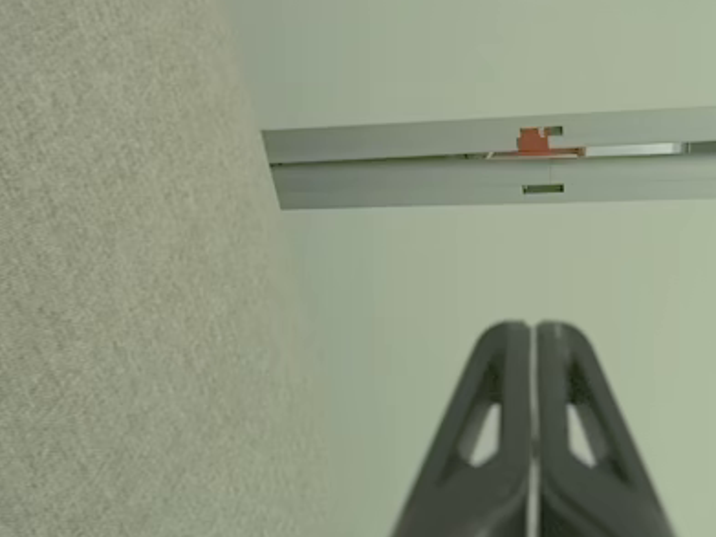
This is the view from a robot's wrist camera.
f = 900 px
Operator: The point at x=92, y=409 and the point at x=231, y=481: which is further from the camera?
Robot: point at x=231, y=481
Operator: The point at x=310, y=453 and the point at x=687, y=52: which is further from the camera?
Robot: point at x=687, y=52
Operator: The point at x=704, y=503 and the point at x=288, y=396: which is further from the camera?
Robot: point at x=704, y=503
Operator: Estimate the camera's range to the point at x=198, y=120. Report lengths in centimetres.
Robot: 35.8
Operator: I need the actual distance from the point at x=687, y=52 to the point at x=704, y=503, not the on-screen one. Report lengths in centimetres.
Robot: 47.4
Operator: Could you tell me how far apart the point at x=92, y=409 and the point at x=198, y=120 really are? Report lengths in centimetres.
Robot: 13.0
